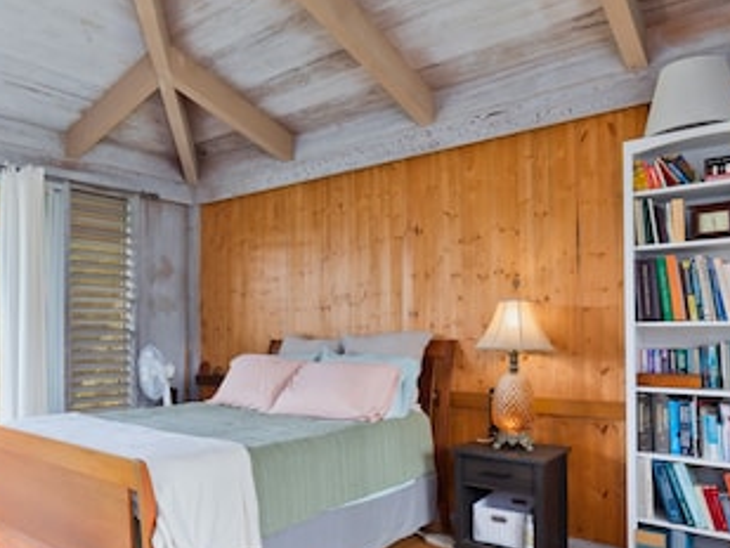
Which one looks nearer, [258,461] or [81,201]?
[258,461]

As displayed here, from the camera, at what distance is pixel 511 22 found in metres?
3.32

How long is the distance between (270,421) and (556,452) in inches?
57.7

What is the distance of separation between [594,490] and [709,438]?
740 mm

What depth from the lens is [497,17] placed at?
10.9ft

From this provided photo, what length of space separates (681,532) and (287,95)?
3.35 m

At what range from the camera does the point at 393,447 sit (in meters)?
3.15

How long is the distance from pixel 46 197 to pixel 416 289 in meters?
2.64

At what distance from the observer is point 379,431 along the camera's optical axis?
3.09m

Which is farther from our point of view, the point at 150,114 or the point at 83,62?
the point at 150,114

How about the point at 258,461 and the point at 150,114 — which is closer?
the point at 258,461

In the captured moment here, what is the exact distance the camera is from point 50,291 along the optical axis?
407 cm

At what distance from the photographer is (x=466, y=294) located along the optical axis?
375cm

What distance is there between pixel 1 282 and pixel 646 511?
397 centimetres

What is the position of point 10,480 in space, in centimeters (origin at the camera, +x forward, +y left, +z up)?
(248, 159, -92)

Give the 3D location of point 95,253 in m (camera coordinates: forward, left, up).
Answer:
(4.45, 2.06, 0.14)

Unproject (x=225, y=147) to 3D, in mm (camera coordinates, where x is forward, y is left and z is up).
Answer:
(4879, 1147, 997)

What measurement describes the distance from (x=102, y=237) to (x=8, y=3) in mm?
1750

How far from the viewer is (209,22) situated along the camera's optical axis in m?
3.59

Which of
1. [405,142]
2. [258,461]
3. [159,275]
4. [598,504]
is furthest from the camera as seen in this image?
[159,275]

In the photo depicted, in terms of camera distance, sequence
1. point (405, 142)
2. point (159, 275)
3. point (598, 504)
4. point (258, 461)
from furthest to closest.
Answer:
point (159, 275), point (405, 142), point (598, 504), point (258, 461)

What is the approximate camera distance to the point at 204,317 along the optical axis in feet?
16.8

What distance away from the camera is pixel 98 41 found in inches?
144
